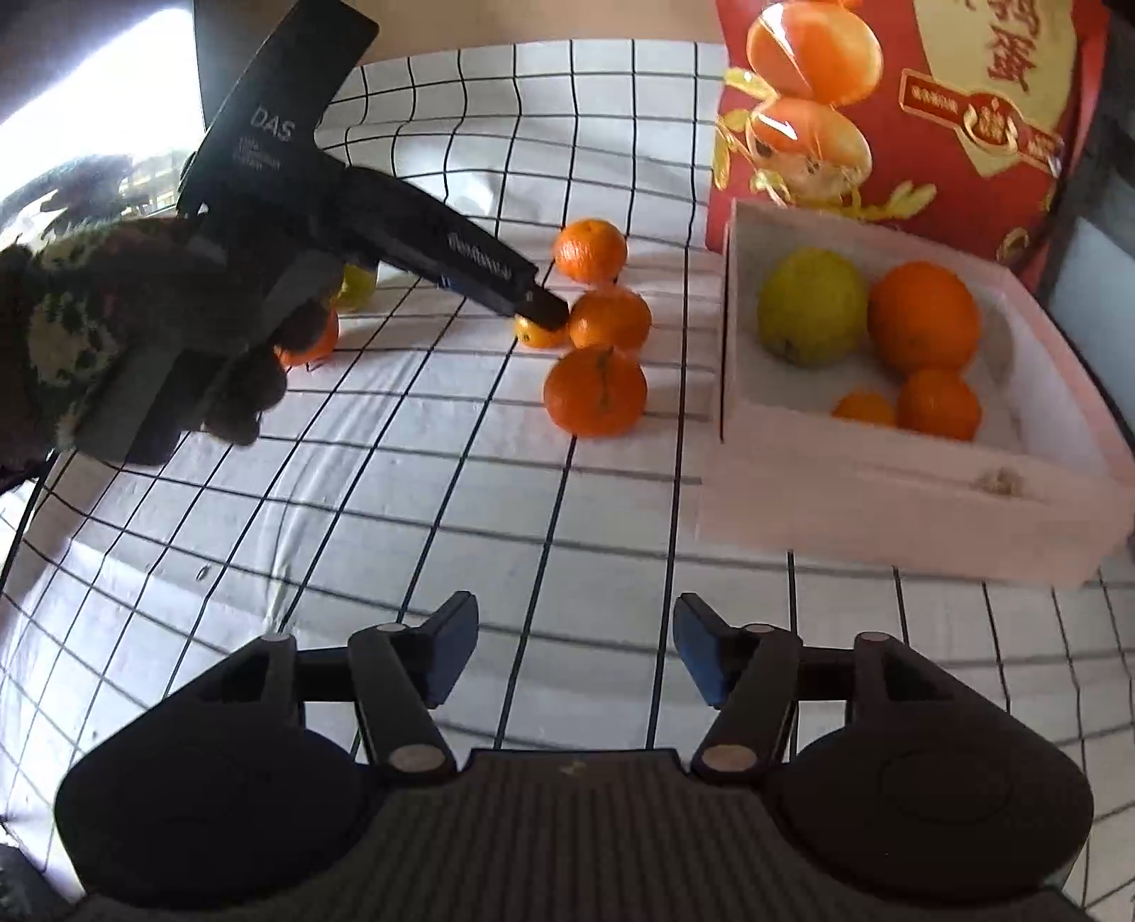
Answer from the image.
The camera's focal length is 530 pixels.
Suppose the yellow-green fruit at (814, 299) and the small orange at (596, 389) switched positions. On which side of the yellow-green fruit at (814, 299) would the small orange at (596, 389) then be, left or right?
right
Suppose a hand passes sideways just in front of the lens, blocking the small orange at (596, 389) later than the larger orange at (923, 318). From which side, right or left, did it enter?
right
